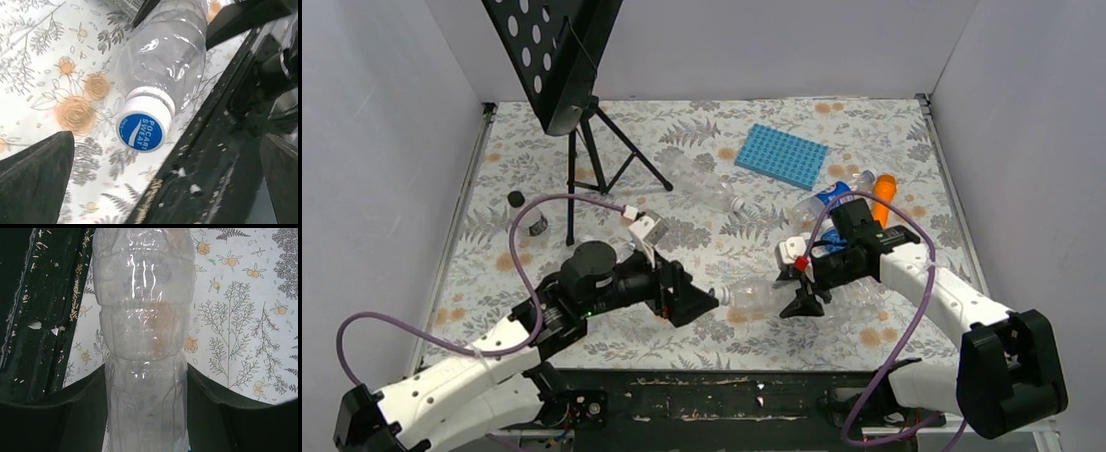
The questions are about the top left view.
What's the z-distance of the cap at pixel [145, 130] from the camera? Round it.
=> 18 cm.
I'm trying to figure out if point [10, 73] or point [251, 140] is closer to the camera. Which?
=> Point [10, 73].
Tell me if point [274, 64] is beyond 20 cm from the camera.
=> Yes.
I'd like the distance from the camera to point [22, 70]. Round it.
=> 32 cm.
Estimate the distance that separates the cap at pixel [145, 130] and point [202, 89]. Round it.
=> 27 cm.
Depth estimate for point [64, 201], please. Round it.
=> 31 cm.
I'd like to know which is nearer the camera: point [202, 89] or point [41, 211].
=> Point [41, 211].
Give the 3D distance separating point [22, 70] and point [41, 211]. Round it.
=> 23 cm.
